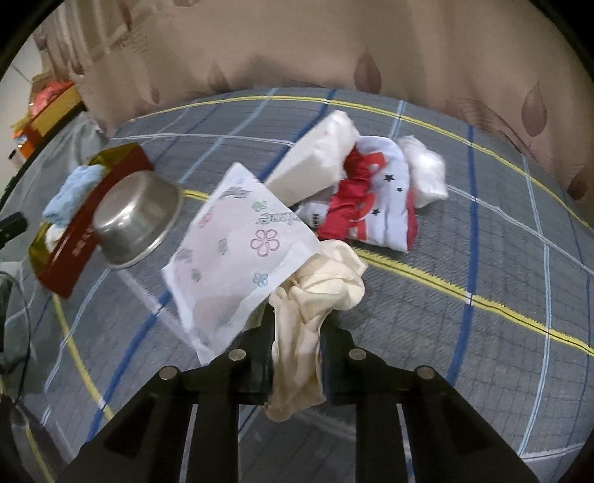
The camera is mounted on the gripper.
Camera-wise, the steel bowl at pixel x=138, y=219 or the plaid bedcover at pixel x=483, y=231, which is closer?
The plaid bedcover.

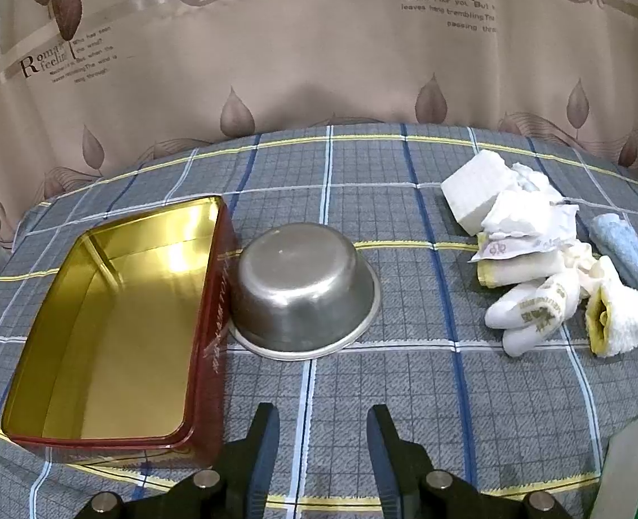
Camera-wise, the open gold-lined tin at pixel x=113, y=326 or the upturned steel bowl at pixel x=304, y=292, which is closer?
The upturned steel bowl.

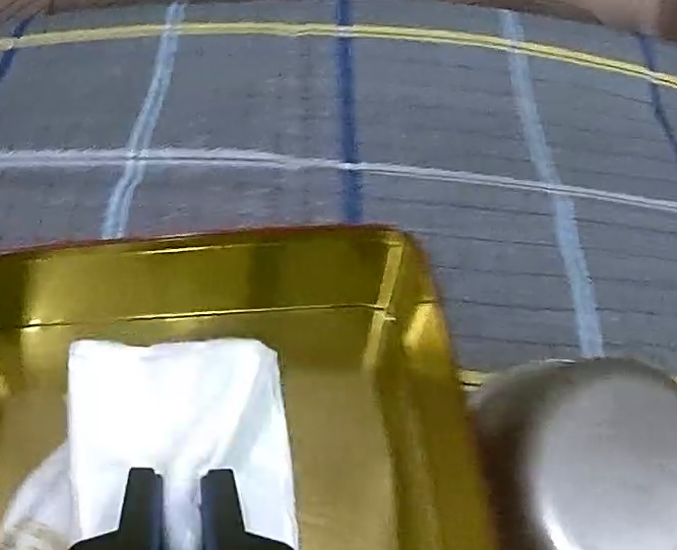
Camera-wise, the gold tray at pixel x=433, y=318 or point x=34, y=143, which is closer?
The gold tray at pixel x=433, y=318.

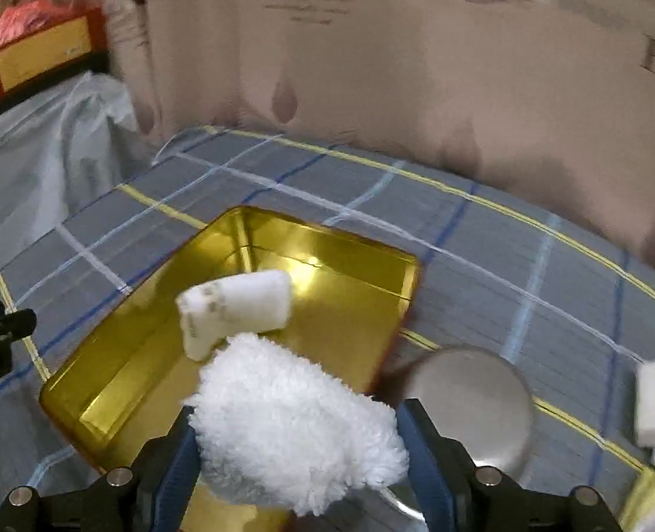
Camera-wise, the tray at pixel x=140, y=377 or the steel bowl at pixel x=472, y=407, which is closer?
The steel bowl.

